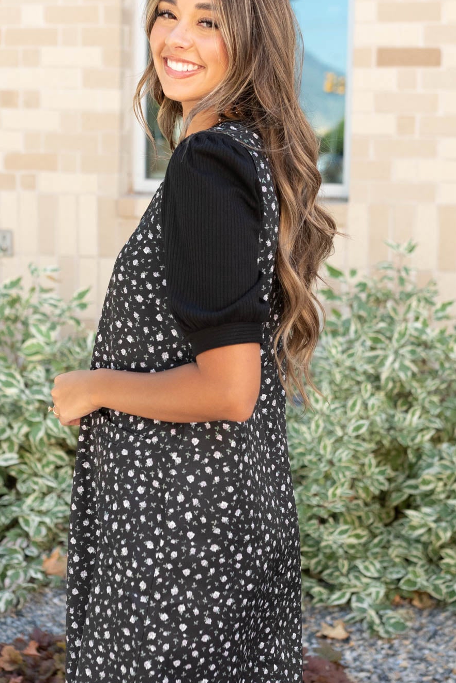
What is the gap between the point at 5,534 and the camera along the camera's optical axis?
425 centimetres

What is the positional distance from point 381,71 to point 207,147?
364 cm

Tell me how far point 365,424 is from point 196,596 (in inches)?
99.6

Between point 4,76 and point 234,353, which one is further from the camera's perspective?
point 4,76

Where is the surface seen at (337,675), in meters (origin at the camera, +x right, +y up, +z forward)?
(0.33, -1.00, 3.18)

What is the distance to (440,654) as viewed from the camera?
11.8ft

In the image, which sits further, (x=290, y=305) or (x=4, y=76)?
(x=4, y=76)

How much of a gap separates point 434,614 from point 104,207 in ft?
8.41

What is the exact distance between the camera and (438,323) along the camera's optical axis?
4.99 metres

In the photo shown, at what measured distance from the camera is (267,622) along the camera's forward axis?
176cm

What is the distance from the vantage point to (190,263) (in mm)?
1491

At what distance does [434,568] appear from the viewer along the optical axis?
13.1 feet

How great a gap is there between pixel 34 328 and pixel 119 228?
1.04 m

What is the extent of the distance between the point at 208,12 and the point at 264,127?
20 cm

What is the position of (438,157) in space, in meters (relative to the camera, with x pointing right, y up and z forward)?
(0.96, 0.84, 4.90)

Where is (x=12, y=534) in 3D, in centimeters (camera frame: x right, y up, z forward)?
(-83, -74, 407)

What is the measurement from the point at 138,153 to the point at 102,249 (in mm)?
541

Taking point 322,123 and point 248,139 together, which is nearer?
point 248,139

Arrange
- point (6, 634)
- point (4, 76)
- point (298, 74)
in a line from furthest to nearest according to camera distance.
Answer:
point (4, 76) → point (6, 634) → point (298, 74)

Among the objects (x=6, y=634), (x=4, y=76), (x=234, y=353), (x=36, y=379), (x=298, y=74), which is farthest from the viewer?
(x=4, y=76)

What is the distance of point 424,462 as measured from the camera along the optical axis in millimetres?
4052

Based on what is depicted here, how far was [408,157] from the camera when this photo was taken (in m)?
4.94

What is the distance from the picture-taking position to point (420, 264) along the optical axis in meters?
4.96
